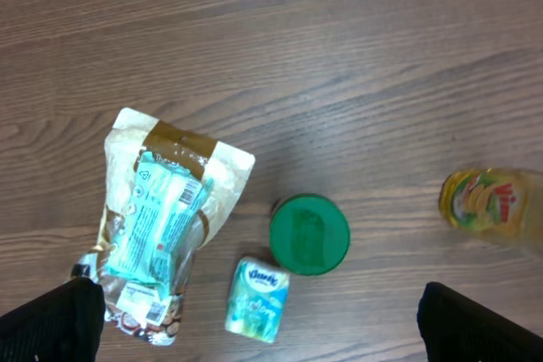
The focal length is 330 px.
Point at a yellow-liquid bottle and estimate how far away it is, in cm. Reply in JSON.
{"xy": [512, 205], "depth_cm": 23.1}
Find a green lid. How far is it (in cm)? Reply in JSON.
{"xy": [309, 226], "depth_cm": 26.2}
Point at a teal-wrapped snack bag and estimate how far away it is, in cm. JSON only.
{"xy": [261, 282], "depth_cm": 32.6}
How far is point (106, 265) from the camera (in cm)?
29.5
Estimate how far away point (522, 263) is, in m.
0.329
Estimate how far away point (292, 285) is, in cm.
35.0
